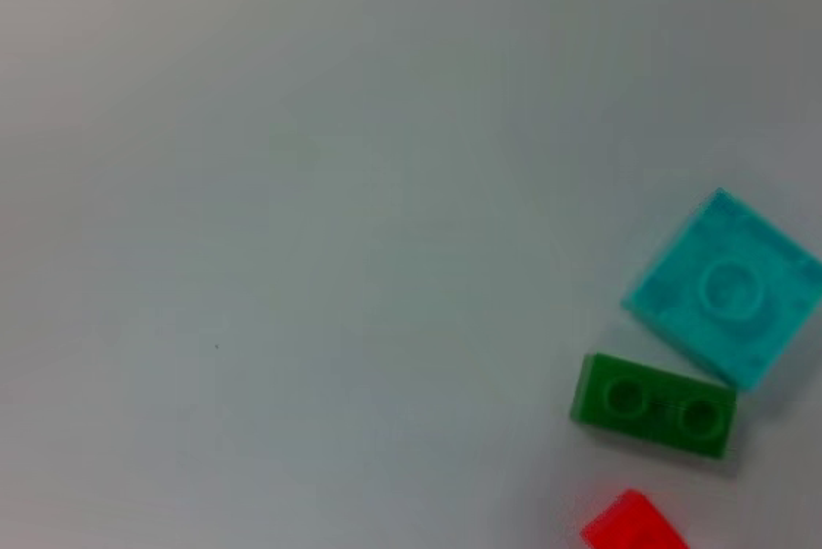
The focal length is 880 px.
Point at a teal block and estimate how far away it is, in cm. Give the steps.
Position in the image: (729, 289)
Opposite edges: (683, 354), (777, 230)
Size in the image = √((777 − 683)² + (354 − 230)²) = 156 px
Real size ≈ 3.4 cm
Distance = focal length × real size ÷ size in the image = 880 × 3.4 ÷ 156 = 19.2 cm
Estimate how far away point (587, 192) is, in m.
0.21
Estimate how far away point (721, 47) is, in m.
0.21
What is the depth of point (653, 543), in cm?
19.4
